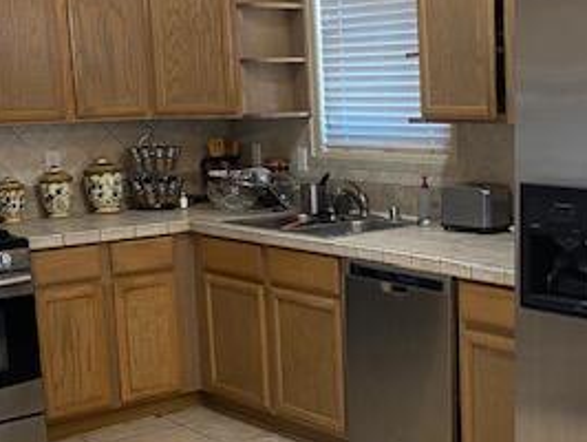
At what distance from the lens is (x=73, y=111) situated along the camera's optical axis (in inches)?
195

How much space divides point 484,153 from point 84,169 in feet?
6.66

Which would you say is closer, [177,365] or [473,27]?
[473,27]

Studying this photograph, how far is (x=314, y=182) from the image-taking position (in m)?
5.13

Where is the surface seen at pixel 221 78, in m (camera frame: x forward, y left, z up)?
(5.14, 0.33, 0.67)

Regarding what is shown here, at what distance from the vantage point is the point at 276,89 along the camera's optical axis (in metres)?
5.26

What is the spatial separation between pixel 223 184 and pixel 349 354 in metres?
1.50

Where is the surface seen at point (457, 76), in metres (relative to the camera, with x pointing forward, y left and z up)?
(3.87, -0.60, 0.53)

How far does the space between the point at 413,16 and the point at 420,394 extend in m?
1.72

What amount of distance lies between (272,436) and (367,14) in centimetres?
193

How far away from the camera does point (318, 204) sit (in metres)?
4.86

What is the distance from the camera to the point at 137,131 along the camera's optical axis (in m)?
5.45

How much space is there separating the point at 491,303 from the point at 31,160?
103 inches

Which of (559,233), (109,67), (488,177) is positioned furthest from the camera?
(109,67)

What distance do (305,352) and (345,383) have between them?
281mm

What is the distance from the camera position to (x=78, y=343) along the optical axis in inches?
184

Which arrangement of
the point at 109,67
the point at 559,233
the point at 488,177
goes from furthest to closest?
the point at 109,67
the point at 488,177
the point at 559,233

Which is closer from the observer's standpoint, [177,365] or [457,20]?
[457,20]

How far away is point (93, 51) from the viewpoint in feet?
16.3

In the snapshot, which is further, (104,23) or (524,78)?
(104,23)

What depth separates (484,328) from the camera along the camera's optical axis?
136 inches

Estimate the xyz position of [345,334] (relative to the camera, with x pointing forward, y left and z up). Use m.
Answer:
(4.09, -0.20, -0.44)

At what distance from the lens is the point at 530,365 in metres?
2.98
